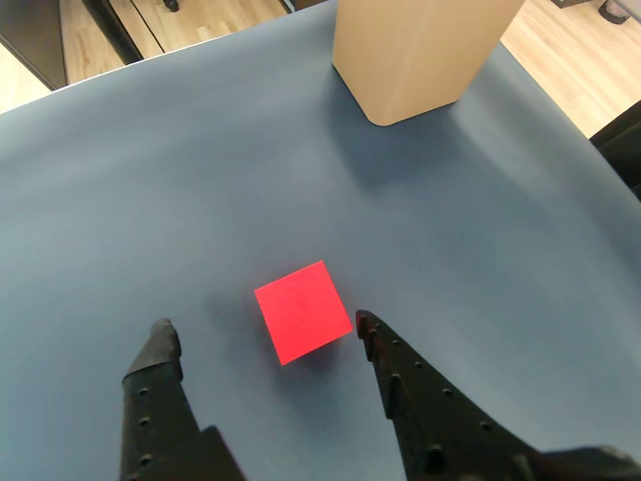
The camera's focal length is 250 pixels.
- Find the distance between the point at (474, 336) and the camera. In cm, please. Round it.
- 16 cm
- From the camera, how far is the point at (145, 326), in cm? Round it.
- 16 cm
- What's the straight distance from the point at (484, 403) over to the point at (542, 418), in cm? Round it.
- 4 cm
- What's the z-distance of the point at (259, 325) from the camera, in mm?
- 163 mm
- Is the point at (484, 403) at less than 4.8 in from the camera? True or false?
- false
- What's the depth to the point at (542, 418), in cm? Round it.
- 15 cm
